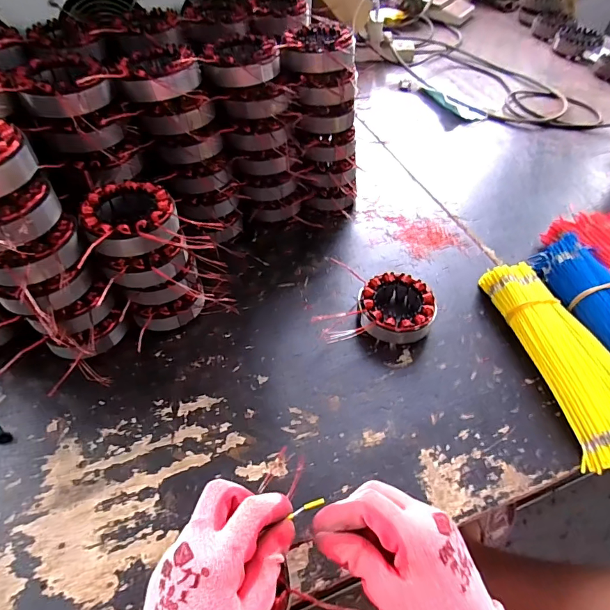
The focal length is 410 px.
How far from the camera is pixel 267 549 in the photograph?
0.903 feet

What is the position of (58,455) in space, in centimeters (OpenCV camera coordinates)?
(-23.0, 14.1, 38.0)

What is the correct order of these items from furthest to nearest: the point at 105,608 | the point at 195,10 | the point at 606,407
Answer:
the point at 195,10, the point at 606,407, the point at 105,608

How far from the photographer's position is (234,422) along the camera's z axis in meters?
0.407

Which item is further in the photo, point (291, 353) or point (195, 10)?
point (195, 10)

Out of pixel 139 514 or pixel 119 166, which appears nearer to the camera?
pixel 139 514

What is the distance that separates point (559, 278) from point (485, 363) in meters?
0.146

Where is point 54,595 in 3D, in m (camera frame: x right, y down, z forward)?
(-0.189, 0.220, 0.309)

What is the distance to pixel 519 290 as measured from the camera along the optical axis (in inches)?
18.50

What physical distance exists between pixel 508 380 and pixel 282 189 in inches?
14.50

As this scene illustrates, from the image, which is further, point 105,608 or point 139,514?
point 139,514

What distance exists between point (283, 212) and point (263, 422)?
31.5cm

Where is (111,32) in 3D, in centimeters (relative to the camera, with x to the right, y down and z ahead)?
(-23.0, -32.4, 48.5)

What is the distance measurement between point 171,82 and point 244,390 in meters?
0.332

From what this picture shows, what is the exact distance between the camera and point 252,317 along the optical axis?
1.622ft

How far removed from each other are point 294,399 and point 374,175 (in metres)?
0.427

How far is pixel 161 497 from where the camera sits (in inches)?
14.08

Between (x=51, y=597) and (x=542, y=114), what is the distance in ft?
3.451

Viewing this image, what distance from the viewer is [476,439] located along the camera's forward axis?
39.7cm

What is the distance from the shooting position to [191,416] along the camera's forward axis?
410mm

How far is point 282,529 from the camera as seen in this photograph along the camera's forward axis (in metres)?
0.288

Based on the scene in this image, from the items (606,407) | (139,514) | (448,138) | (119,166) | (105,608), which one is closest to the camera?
(105,608)

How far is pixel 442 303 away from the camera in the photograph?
1.666ft
